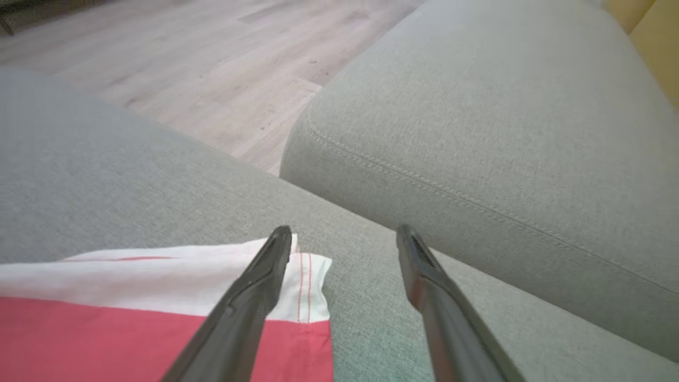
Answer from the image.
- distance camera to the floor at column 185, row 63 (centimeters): 103.2
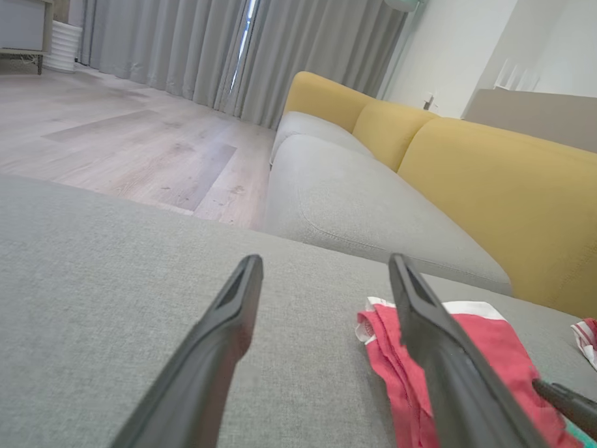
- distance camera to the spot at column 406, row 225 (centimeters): 70.3
